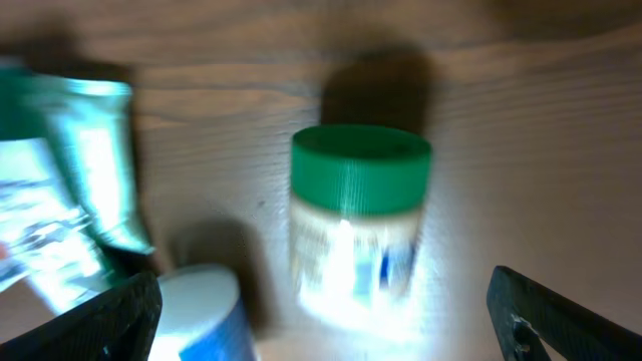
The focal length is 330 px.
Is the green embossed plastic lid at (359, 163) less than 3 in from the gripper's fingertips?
Yes
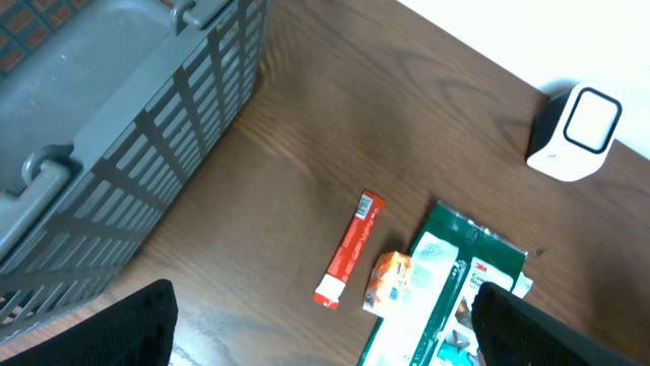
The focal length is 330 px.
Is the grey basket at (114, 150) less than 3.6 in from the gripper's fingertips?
No
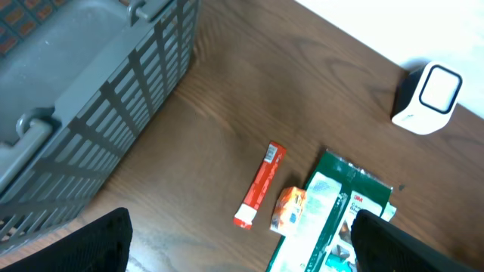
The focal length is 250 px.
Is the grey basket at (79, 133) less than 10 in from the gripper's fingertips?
Yes
